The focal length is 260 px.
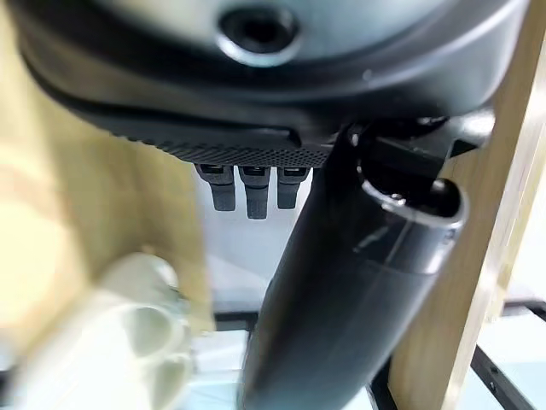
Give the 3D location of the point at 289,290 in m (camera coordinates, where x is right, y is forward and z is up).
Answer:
(0.001, 0.058, -0.017)

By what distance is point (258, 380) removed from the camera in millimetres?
72

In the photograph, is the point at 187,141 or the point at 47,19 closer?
the point at 47,19

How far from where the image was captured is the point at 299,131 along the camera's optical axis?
62 mm

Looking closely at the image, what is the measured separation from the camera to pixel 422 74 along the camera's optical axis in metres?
0.048

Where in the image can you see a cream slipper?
(140,337)

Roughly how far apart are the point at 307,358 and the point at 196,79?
0.213 feet

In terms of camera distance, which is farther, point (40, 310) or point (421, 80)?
point (40, 310)

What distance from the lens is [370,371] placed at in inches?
2.55

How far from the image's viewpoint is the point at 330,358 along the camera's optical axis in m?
0.061

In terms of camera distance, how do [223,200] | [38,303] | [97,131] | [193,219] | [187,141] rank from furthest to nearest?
[193,219], [97,131], [38,303], [223,200], [187,141]

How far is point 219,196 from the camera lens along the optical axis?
16.0 cm

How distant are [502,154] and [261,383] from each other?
211 mm

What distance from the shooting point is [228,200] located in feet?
0.560

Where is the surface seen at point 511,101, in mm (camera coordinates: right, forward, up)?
(151, 172, 77)

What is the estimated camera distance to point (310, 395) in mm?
66

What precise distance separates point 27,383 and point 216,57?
10.88 inches

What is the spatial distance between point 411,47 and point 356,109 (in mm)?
13
